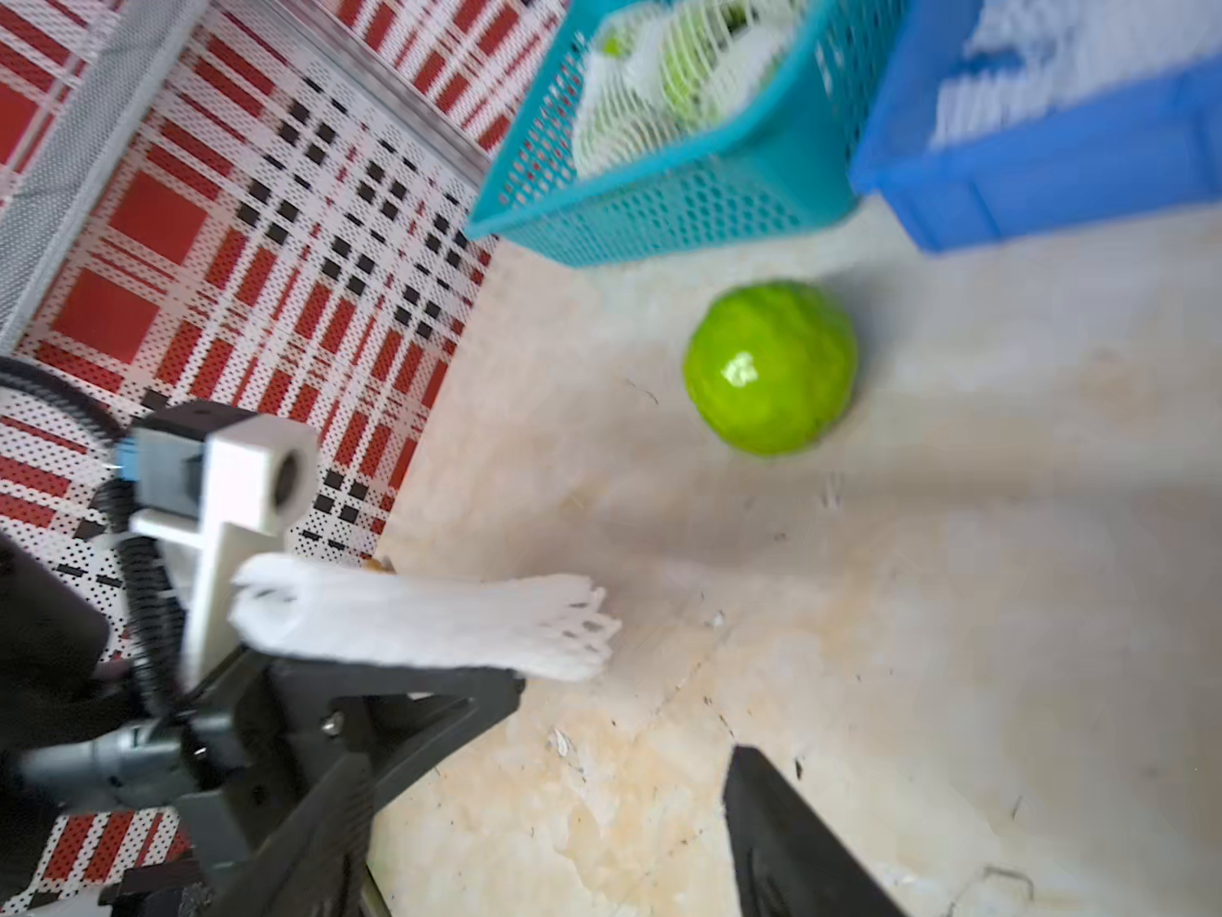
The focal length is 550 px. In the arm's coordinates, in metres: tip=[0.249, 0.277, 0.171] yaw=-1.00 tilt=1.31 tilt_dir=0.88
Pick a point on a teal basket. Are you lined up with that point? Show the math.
Teal basket: at (751, 181)
Spot straight below the gripper: (915, 884)
Gap right in the picture ≈ 0.059 m, ignoring height (the point only appears left of the landing spot because of the viewpoint)
Gap up in the picture ≈ 0.269 m
Picture right, in the arm's axes = (cos(yaw), sin(yaw)) = (cos(-1.00), sin(-1.00)) = (0.540, -0.841)
Picture up, in the arm's axes = (-sin(yaw), cos(yaw)) = (0.841, 0.540)
Move = gap right · picture right + gap up · picture up = 0.059 · (0.540, -0.841) + 0.269 · (0.841, 0.540) = (0.258, 0.096) m
Goal = tip + move = (0.249, 0.277) + (0.258, 0.096) = (0.507, 0.373) m
Length of the move = √(0.258² + 0.096²) = 0.275 m
Lined up (within 0.02 m)? 0.275 ≥ 0.02, so no
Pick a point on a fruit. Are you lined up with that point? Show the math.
Fruit: at (772, 348)
Spot straight below the gripper: (915, 884)
Gap right in the picture ≈ 0.037 m, ignoring height (the point only appears left of the landing spot because of the viewpoint)
Gap up in the picture ≈ 0.167 m
Picture right, in the arm's axes = (cos(yaw), sin(yaw)) = (cos(-1.00), sin(-1.00)) = (0.540, -0.841)
Picture up, in the arm's axes = (-sin(yaw), cos(yaw)) = (0.841, 0.540)
Move = gap right · picture right + gap up · picture up = 0.037 · (0.540, -0.841) + 0.167 · (0.841, 0.540) = (0.160, 0.059) m
Goal = tip + move = (0.249, 0.277) + (0.160, 0.059) = (0.409, 0.336) m
Length of the move = √(0.160² + 0.059²) = 0.171 m
Lined up (within 0.02 m)? 0.171 ≥ 0.02, so no
